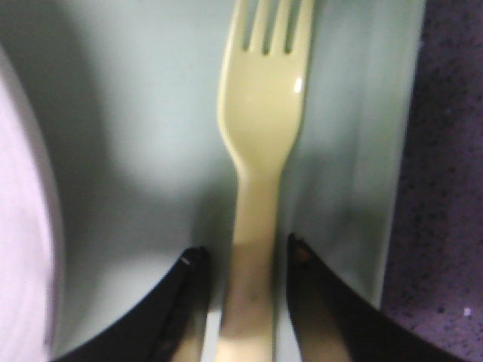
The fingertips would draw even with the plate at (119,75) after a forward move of 1.1 cm.
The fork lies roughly 5.8 cm from the fingertips.
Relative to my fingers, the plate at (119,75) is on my left.
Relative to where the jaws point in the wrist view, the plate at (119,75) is 5.9 cm up.
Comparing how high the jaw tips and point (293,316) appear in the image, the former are higher.
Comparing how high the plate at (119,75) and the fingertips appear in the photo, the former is higher.
